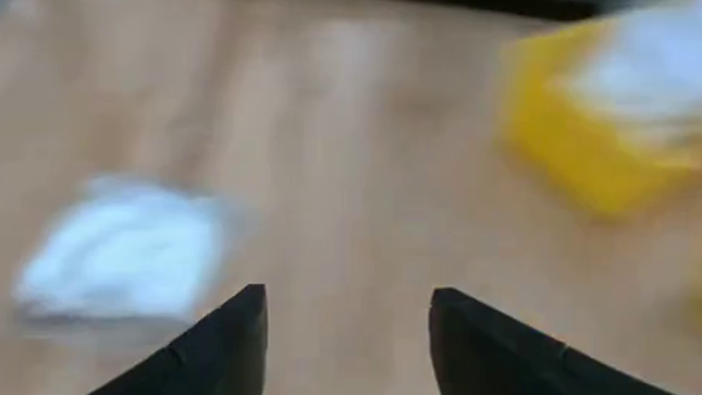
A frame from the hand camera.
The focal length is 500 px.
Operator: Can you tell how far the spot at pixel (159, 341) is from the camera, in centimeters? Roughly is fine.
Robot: 20 centimeters
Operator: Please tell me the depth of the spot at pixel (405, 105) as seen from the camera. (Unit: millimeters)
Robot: 350 millimeters
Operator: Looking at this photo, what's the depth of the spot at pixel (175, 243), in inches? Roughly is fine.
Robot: 9 inches
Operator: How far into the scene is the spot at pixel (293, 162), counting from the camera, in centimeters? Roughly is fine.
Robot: 29 centimeters
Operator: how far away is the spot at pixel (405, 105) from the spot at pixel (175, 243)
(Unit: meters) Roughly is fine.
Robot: 0.19 meters
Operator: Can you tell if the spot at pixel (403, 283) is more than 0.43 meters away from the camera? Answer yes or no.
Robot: no
